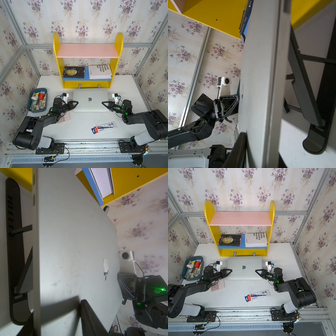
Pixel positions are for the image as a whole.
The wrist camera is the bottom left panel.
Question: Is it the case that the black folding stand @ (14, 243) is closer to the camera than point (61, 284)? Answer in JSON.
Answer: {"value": false}

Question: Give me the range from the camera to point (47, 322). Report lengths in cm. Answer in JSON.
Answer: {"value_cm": 5.9}

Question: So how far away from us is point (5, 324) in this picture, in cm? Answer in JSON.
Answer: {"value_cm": 11.4}

